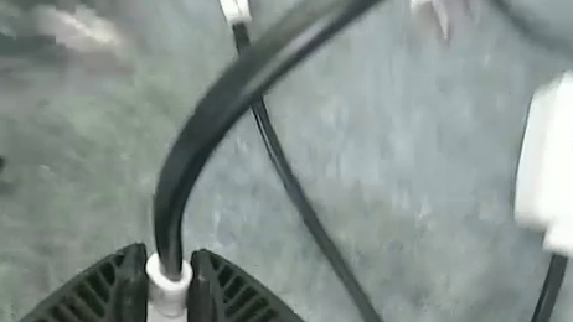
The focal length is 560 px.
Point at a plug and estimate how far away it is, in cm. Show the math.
Position in the image: (555, 171)
Opposite edges: (553, 83), (553, 252)
Apparent size = 252 - 83 = 169 px
Actual size ≈ 6.1 cm
Depth = focal length · actual size / apparent size = 560 · 6.1 / 169 = 20.2 cm
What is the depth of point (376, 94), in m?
0.215
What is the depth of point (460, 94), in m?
0.215
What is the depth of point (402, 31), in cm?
21.7
